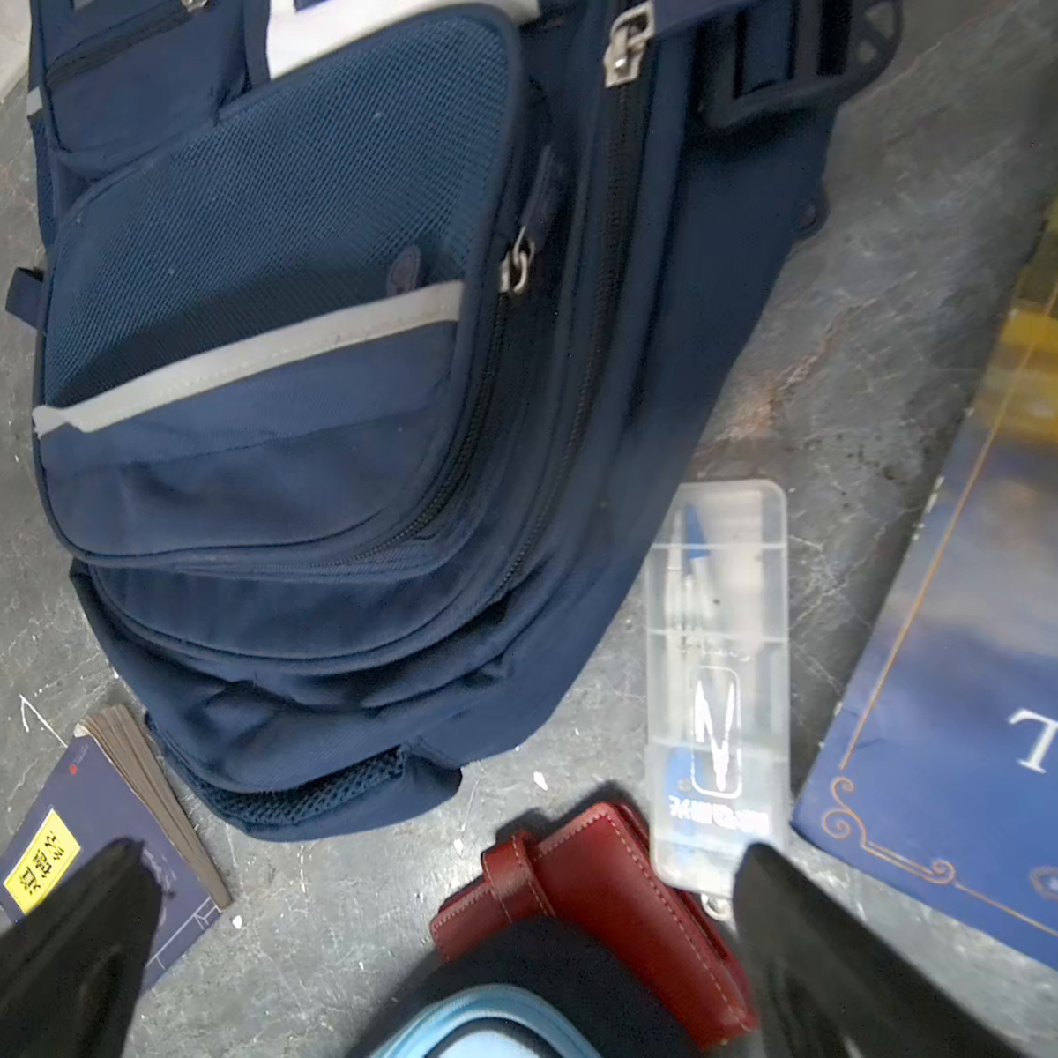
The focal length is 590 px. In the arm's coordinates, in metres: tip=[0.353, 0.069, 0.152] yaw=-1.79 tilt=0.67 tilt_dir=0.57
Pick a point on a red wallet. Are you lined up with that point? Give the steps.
Red wallet: pixel (603, 906)
Where the gripper would land if it went straight down: (634, 663)
Error right in the image ≈ -0.009 m
Error up in the image ≈ -0.086 m
Image right, in the arm's axes = (cos(yaw), sin(yaw)) = (cos(-1.79), sin(-1.79)) = (-0.217, -0.976)
Image up, in the arm's axes = (-sin(yaw), cos(yaw)) = (0.976, -0.217)
Move = error right * image right + error up * image up = -0.009 * (-0.217, -0.976) + (-0.086) * (0.976, -0.217) = (-0.082, 0.027) m
Target = tip + move = (0.353, 0.069) + (-0.082, 0.027) = (0.271, 0.096) m
Length of the move = sqrt((-0.082)^2 + 0.027^2) = 0.086 m
Lined up (within 0.02 m)? 0.086 >= 0.02, so no
